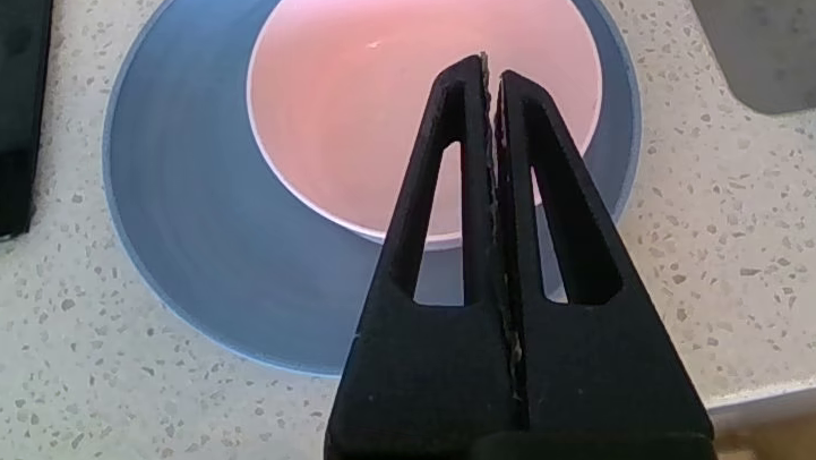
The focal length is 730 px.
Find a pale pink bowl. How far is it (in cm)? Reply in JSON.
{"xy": [388, 41], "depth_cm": 29.2}
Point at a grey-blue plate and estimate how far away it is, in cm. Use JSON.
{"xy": [185, 211], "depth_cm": 26.8}
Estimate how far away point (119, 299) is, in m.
0.27
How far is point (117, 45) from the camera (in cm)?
32.2
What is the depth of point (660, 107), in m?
0.29
